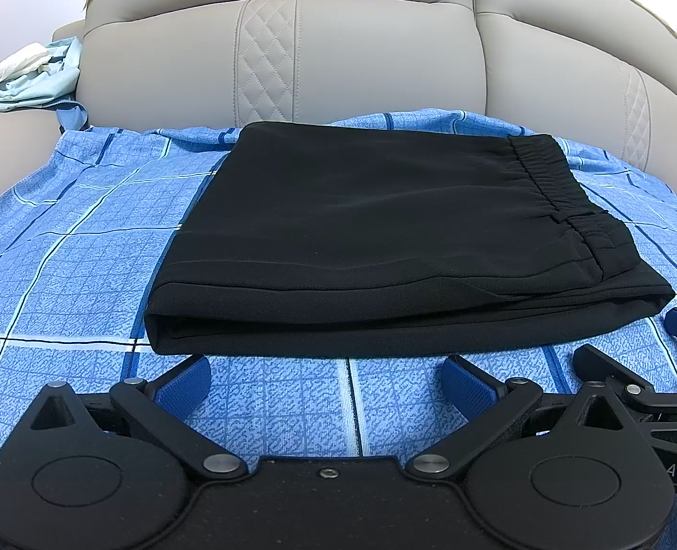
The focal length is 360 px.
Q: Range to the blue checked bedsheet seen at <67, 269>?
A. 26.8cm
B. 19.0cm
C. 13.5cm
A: B
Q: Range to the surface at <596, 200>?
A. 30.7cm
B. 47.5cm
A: A
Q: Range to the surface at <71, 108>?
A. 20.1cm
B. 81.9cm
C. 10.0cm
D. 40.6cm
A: D
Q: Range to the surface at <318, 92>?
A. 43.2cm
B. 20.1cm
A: A
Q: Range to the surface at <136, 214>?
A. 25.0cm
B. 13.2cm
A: A
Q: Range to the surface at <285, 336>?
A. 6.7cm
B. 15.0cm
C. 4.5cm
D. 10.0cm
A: B
